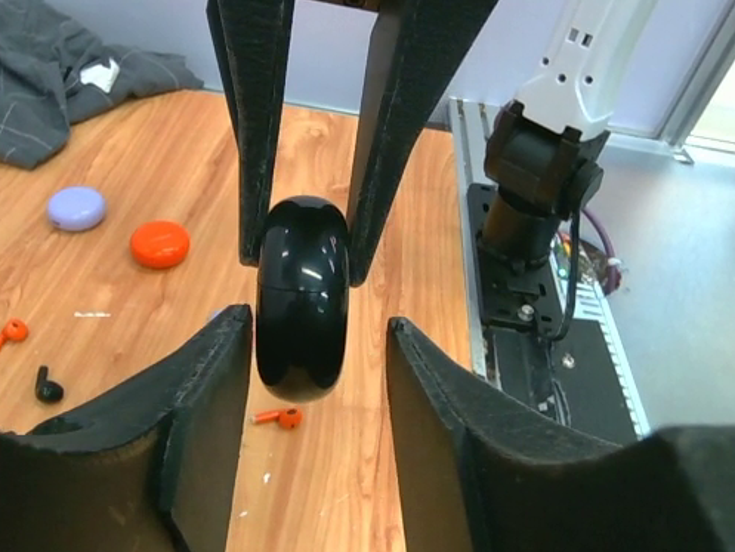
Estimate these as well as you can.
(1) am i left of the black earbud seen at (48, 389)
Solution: No
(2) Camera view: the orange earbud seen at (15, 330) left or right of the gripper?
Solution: The lateral correction needed for the orange earbud seen at (15, 330) is to the left.
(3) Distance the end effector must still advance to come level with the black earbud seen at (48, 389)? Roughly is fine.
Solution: The black earbud seen at (48, 389) lies ahead of the gripper tips, along the gripper axis, by 0.09 metres.
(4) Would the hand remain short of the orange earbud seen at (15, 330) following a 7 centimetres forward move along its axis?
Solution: Yes
